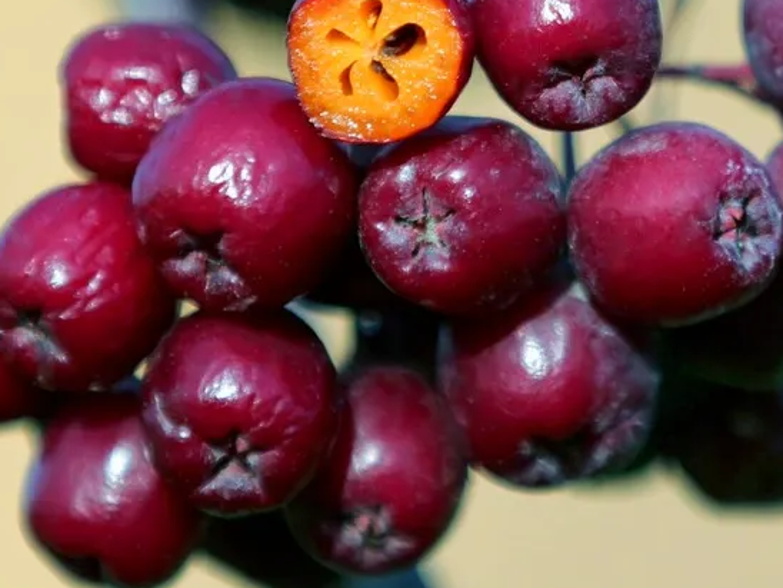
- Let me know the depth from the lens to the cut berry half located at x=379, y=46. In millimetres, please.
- approximately 95 mm
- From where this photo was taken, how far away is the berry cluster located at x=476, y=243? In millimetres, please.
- approximately 97 mm
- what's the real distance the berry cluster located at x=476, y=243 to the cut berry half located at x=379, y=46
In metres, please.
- approximately 0.010 m
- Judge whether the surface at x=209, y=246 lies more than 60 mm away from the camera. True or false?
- true
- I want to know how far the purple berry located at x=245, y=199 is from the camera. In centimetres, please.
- approximately 9.6 cm
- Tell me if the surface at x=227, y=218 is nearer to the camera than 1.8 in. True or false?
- false
